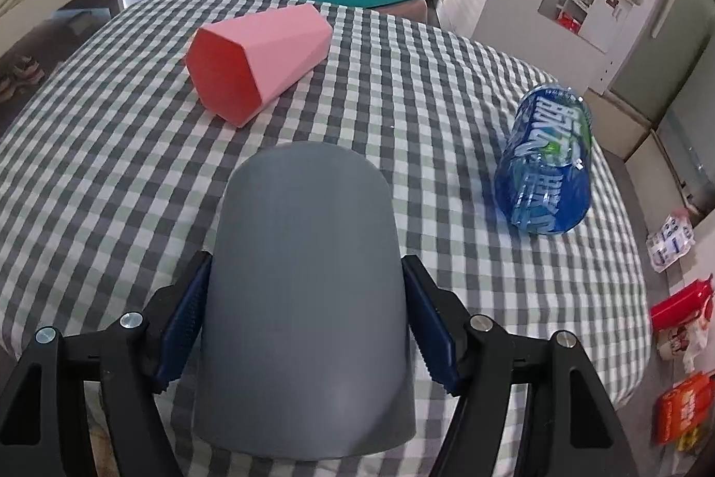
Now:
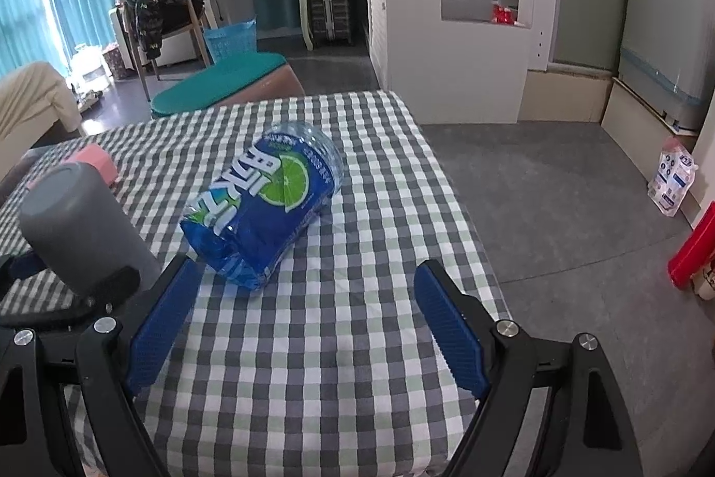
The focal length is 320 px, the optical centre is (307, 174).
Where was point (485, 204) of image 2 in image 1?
hidden
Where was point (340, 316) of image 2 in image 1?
[591, 277]
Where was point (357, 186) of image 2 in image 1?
hidden
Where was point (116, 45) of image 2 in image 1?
out of view
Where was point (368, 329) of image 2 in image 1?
[603, 290]
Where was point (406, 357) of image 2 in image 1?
[618, 315]
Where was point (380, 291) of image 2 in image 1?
[604, 261]
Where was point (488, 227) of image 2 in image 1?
hidden
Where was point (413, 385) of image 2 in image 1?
[621, 336]
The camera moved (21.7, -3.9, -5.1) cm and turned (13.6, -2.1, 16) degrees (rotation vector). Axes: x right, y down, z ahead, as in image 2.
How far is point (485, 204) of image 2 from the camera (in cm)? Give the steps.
Match in image 1: hidden, so can't triangulate
Depth: about 91.9 cm
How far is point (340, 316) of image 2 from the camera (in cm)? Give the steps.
Match in image 1: (591, 277)
Lens distortion: too large to triangulate
Depth: about 18.6 cm
